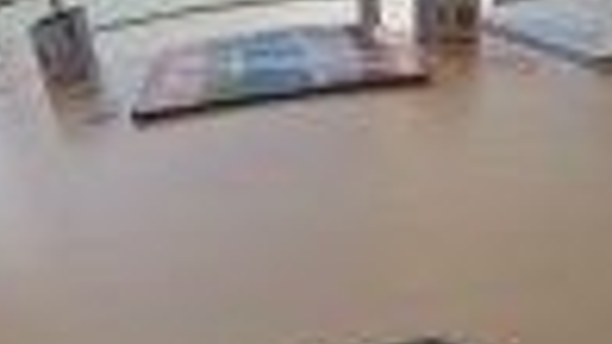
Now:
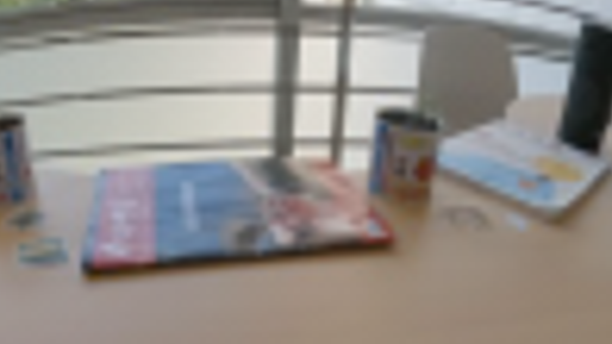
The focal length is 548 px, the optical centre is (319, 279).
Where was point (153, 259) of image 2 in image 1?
[196, 102]
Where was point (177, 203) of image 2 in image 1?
[228, 61]
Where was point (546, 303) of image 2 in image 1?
[585, 129]
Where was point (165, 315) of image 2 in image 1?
[202, 144]
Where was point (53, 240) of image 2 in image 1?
[110, 102]
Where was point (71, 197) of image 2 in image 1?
[131, 70]
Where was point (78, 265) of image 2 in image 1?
[128, 116]
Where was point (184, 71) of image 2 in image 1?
out of view
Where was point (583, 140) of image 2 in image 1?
out of view
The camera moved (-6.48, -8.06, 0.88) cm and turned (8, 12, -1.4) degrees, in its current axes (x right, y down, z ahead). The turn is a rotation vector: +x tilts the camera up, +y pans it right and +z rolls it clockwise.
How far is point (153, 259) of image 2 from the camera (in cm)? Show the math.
Same point in image 1: (196, 102)
Lens distortion: too large to triangulate
Estimated depth ≈ 44.4 cm
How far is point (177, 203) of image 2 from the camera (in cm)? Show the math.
Same point in image 1: (228, 61)
Lens distortion: too large to triangulate
Estimated depth ≈ 53.0 cm
